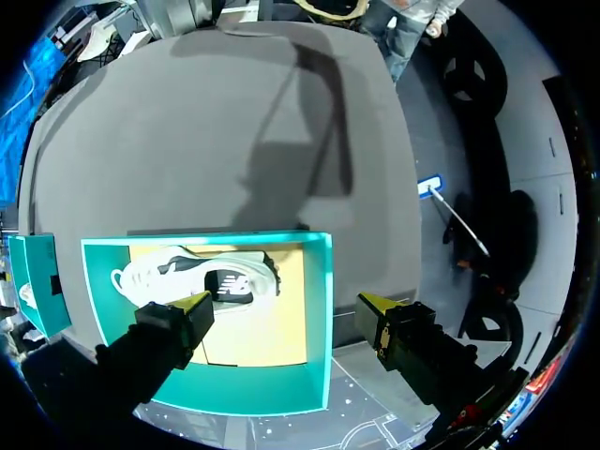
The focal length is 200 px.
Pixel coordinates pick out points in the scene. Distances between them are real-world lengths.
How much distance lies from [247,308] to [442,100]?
8.096ft

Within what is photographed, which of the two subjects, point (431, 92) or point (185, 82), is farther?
point (431, 92)

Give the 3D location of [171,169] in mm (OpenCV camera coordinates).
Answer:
(-238, -107, 323)

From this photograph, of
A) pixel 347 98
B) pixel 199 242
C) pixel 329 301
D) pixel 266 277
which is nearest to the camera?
pixel 199 242

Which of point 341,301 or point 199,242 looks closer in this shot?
point 199,242

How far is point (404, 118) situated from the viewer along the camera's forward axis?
39.6 cm

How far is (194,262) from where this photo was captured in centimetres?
25.8

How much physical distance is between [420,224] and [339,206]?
21.4 centimetres

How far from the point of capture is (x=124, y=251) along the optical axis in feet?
0.932

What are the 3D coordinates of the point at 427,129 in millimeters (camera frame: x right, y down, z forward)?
(1175, -833, 1312)

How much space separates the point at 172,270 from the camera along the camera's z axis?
24.1cm

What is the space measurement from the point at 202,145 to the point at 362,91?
38.4 cm

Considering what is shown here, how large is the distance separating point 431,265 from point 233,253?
5.221ft

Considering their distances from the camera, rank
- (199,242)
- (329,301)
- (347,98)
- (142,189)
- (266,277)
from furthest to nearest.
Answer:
1. (347,98)
2. (142,189)
3. (266,277)
4. (329,301)
5. (199,242)

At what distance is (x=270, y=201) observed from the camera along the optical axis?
34.9 cm

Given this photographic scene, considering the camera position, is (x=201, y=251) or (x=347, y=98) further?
(x=347, y=98)

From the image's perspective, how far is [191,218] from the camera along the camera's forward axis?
1.079ft

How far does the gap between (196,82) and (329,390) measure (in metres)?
0.793

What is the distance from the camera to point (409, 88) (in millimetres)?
1301

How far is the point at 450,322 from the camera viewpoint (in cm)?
135.9

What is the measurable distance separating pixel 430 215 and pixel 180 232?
1.620 meters

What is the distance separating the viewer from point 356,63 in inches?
14.94

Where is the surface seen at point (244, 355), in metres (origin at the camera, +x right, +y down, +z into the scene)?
(-0.101, 0.267, 0.331)
